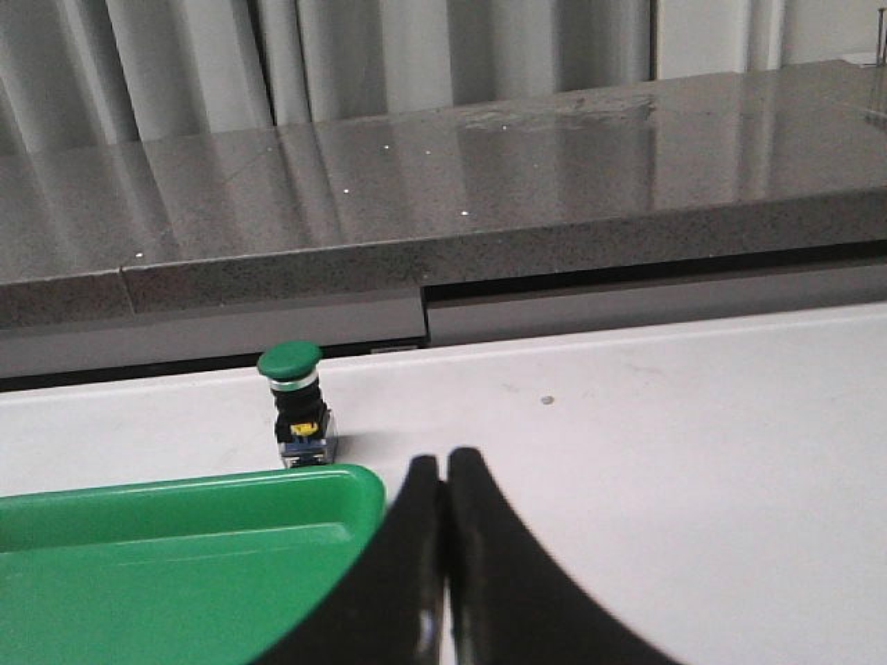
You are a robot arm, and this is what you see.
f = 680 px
1. How far to go forward till I'm level with the green cap?
A: 27.0 centimetres
B: 12.8 centimetres
A: 27.0 centimetres
2. State the lateral offset of the green cap with respect to the gripper tips.
A: 9.5 centimetres right
B: 9.5 centimetres left
B: 9.5 centimetres left
